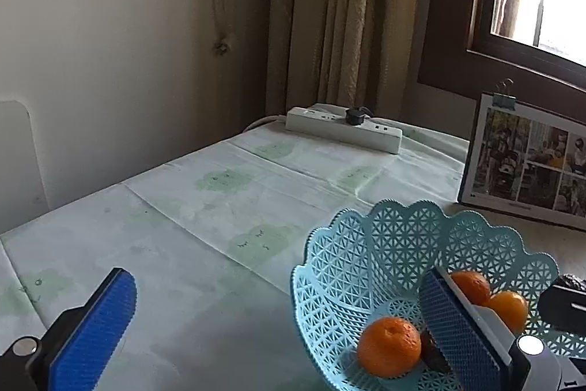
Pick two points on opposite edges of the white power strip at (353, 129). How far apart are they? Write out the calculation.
Real span: about 18.5 cm
Opposite edges: (287, 115), (401, 140)
Span in pixels = sqrt((401 - 287)^2 + (140 - 115)^2) = 117 px
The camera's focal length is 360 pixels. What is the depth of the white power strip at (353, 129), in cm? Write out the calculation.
Distance = focal length * real span / span in pixels = 360 * 18.5 / 117 = 56.9 cm
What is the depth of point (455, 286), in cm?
9.0
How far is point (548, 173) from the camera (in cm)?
36.3
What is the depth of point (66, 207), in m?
0.32
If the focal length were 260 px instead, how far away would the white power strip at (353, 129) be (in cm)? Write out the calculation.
Distance = focal length * real span / span in pixels = 260 * 18.5 / 117 = 41.1 cm
